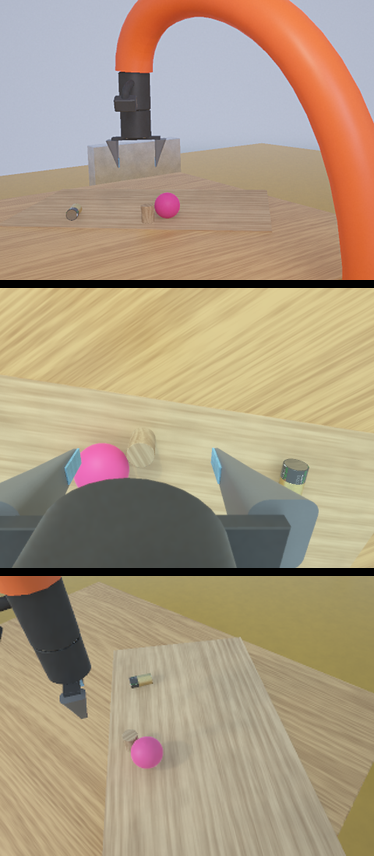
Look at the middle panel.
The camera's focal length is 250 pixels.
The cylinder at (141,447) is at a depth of 23.6 centimeters.
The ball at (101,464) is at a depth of 22.6 centimeters.
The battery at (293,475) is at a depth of 28.0 centimeters.
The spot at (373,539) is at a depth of 37.3 centimeters.
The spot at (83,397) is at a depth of 24.6 centimeters.
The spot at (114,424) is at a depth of 26.2 centimeters.
